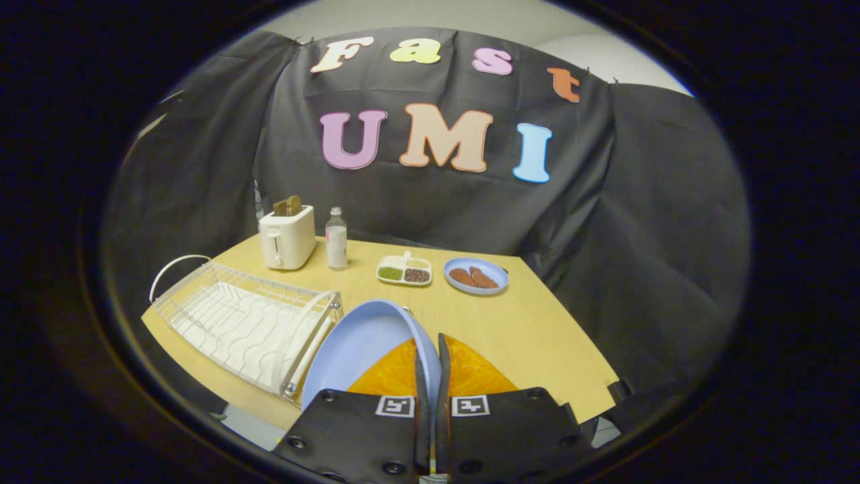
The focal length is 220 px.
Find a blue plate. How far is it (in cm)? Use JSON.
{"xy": [461, 263], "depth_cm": 69.1}
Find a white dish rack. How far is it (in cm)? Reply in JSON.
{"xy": [255, 321], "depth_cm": 31.4}
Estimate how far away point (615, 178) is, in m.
0.699
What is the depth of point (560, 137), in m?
0.728
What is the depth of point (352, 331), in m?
0.217
